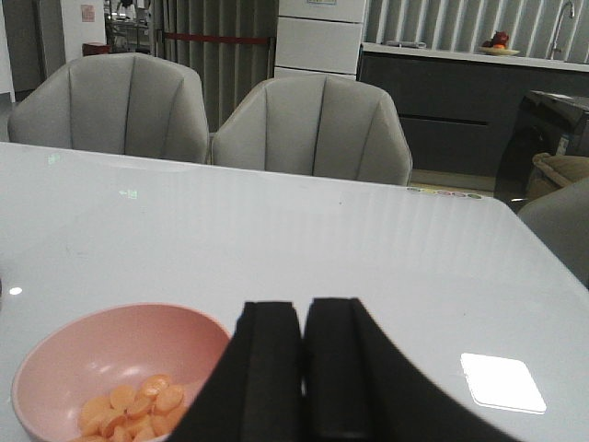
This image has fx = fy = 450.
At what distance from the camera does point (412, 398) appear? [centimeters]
approximately 7.4 centimeters
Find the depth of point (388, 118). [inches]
approximately 42.4 inches
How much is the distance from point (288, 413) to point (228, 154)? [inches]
approximately 41.0 inches
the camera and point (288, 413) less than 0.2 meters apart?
yes
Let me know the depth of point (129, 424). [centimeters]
approximately 30.4 centimeters
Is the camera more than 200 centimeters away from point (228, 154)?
no
